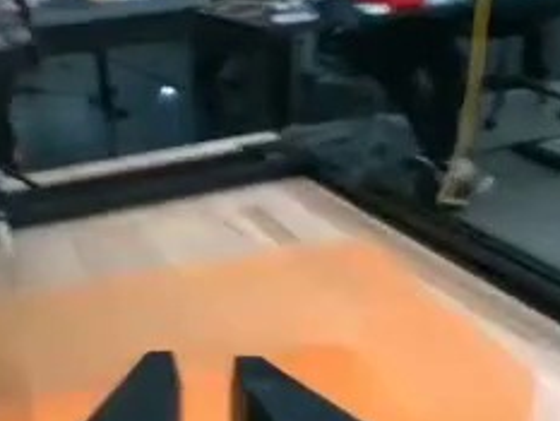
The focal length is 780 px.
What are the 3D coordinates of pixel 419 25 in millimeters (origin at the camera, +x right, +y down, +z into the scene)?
(505, -693, 3108)

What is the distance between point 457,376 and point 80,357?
206 mm

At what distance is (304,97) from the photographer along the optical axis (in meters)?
3.240

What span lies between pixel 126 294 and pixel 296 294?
104 mm

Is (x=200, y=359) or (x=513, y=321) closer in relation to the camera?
(x=200, y=359)

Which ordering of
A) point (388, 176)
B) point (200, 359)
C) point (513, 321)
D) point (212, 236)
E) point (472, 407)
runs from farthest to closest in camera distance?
point (388, 176)
point (212, 236)
point (513, 321)
point (200, 359)
point (472, 407)

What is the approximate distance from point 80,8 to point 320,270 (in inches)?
39.31

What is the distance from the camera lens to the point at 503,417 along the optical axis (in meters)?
0.323

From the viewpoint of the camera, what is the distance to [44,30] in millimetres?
1251

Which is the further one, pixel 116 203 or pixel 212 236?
pixel 116 203

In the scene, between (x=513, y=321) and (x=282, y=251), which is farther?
(x=513, y=321)

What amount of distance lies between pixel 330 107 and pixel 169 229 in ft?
8.724

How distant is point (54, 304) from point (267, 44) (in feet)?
8.091

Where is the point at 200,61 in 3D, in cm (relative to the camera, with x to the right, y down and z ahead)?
(-34.1, -62.2, 328.7)

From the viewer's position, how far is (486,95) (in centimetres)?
392.6

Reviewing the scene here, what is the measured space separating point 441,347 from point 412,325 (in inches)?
1.11

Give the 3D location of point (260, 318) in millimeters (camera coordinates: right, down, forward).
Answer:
(-13, 65, 473)

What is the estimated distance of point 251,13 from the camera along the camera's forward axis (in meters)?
2.840

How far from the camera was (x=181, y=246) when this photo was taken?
665 millimetres

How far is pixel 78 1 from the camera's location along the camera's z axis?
4.518 feet

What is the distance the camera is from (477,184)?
3.467 meters

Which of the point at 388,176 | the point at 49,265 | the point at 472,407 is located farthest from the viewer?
the point at 388,176

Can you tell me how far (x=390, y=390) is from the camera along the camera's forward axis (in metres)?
0.442
